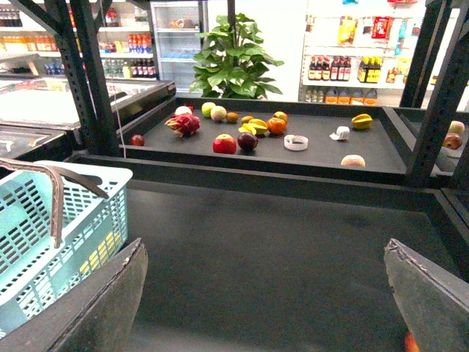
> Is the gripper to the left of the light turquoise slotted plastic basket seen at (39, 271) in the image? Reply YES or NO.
NO
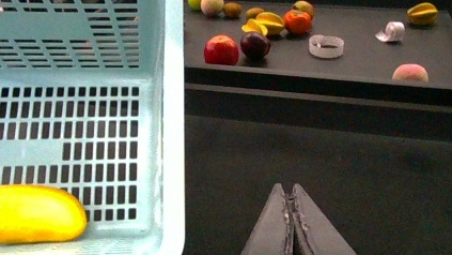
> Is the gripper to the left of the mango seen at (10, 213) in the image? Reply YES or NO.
NO
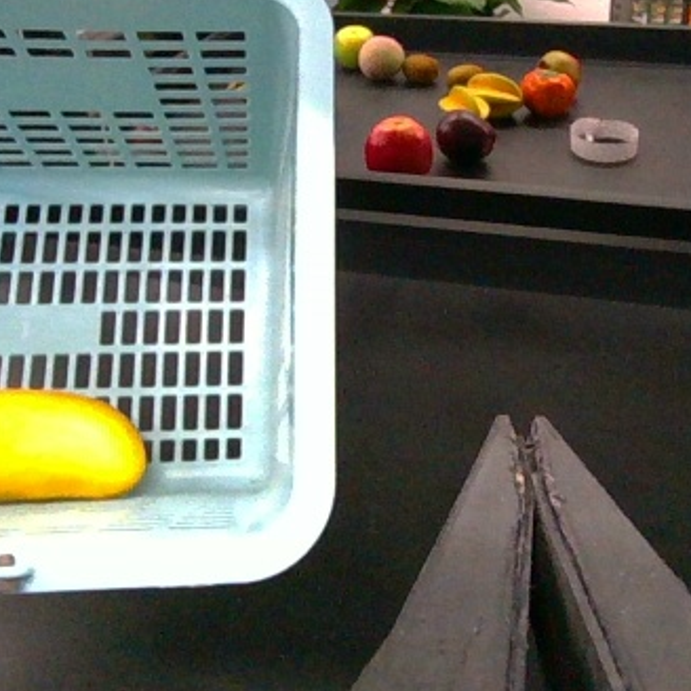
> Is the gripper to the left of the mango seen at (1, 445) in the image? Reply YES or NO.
NO
